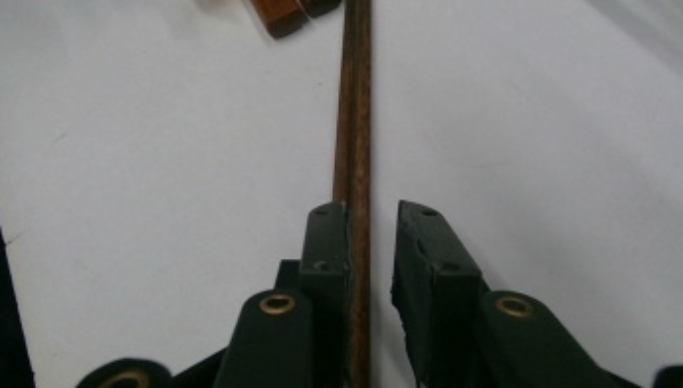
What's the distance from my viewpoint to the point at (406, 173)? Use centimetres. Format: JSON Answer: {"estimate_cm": 14.4}
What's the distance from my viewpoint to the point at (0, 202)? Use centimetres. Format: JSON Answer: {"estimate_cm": 15.8}
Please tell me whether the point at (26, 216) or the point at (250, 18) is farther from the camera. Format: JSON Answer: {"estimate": "point at (250, 18)"}
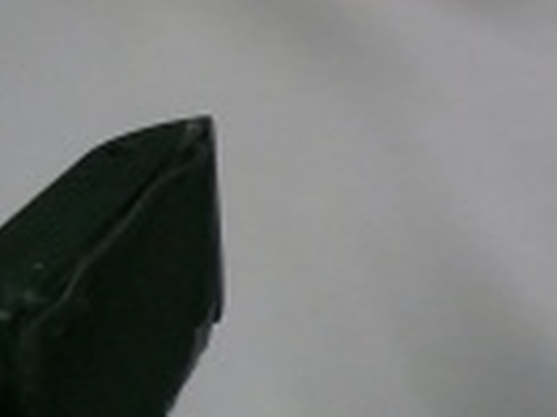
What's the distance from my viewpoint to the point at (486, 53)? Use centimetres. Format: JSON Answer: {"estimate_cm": 19.0}
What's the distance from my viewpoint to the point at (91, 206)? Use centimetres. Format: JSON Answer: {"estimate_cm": 8.0}
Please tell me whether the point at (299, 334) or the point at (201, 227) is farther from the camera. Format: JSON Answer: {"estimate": "point at (299, 334)"}
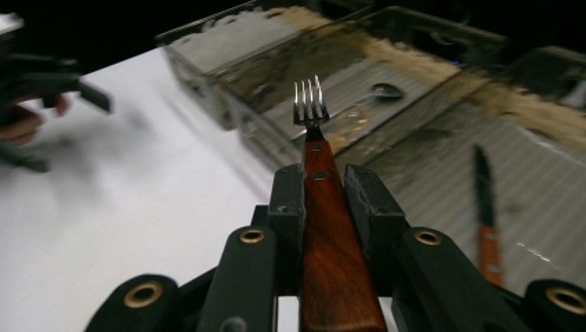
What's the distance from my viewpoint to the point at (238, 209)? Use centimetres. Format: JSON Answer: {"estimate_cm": 28.6}
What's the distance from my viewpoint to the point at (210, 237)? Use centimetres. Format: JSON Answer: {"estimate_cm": 26.9}
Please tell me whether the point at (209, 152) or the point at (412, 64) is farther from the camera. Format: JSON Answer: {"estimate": "point at (412, 64)"}
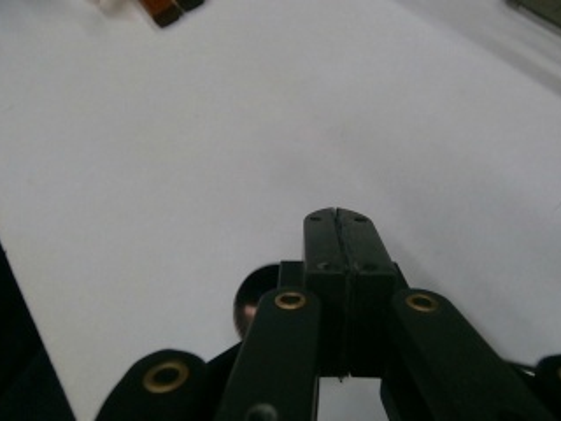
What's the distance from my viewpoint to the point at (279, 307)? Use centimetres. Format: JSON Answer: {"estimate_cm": 6.9}
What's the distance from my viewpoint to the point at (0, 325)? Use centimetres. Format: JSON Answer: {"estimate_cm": 24.5}
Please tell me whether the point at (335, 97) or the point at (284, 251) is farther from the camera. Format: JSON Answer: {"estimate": "point at (335, 97)"}
